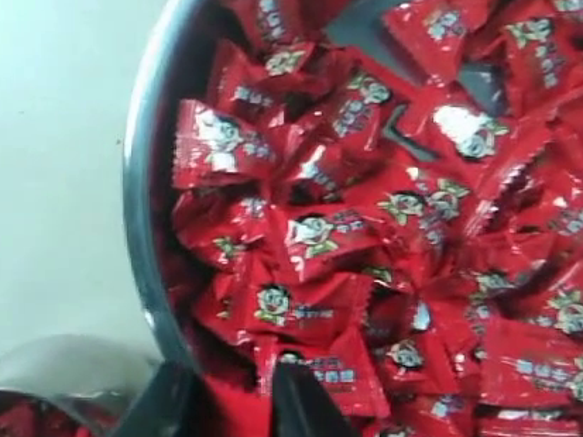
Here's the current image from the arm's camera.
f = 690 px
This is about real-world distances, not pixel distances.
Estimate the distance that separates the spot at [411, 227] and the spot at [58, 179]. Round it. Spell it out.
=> thirteen centimetres
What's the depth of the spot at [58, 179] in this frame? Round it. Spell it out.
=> twenty-six centimetres
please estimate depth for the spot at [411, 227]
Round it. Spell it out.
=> twenty-two centimetres
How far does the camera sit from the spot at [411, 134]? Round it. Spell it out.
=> twenty-four centimetres
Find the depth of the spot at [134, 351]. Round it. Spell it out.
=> twenty-six centimetres
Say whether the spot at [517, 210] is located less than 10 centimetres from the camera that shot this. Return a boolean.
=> false
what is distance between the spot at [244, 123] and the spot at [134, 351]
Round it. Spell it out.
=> ten centimetres
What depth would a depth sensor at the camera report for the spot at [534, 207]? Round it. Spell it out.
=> twenty-four centimetres
